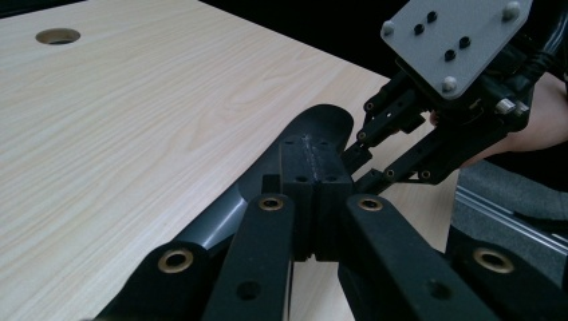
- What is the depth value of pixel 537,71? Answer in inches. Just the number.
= 5.7
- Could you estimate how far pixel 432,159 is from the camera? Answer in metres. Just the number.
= 0.181
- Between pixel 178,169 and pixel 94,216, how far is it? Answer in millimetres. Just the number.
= 73
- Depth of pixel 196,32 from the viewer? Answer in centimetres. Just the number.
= 44.8
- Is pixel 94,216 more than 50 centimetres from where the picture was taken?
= No
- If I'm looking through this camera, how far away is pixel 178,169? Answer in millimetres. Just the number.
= 261
